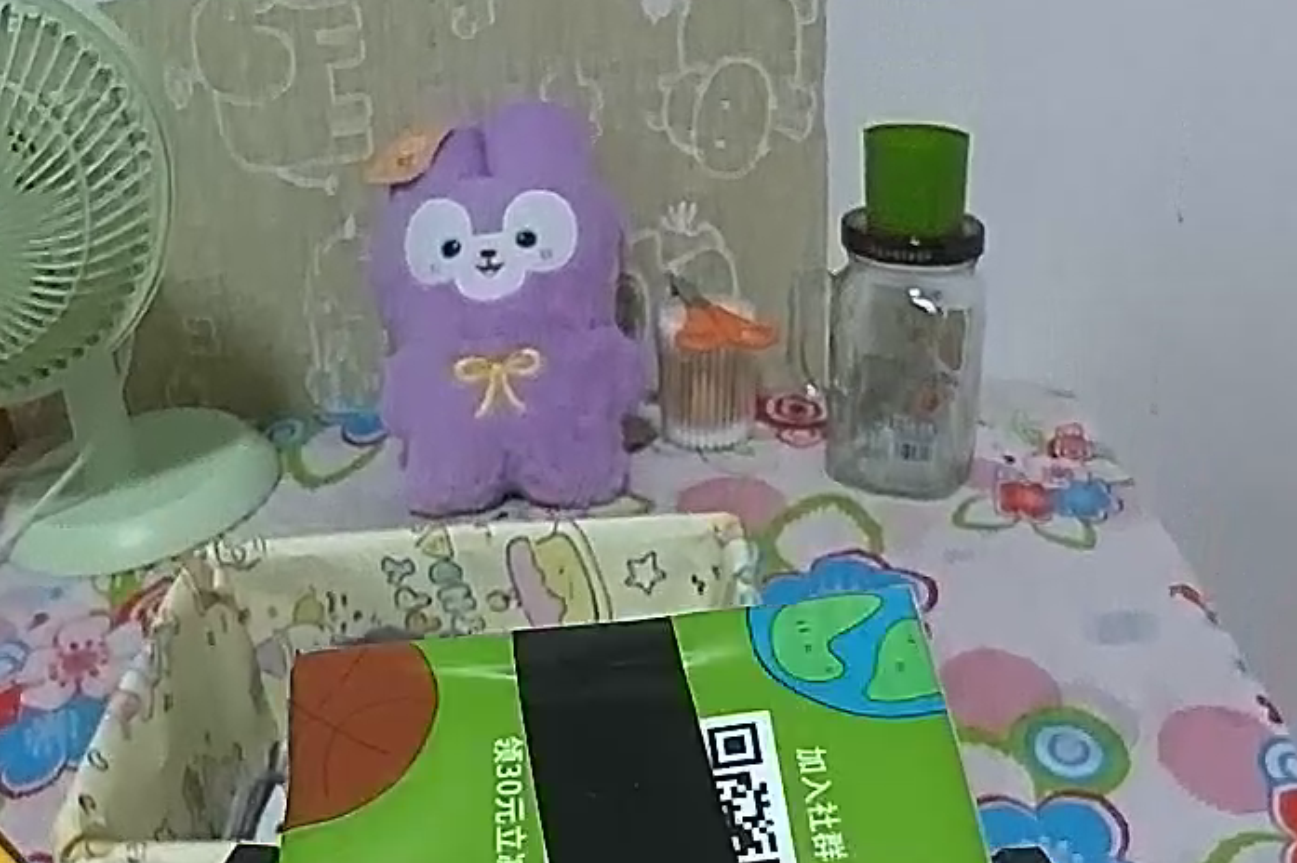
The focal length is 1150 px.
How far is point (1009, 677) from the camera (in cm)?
46.0
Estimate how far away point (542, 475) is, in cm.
58.6
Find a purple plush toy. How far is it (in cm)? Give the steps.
Location: (497, 255)
Edges: (384, 316), (614, 298)
Size in pixels = sqrt((614 - 384)**2 + (316 - 298)**2) = 231 px
Real size ~ 12.2 cm
Depth = focal length * real size / size in pixels = 1150 * 12.2 / 231 = 60.7 cm
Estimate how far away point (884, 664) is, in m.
0.12
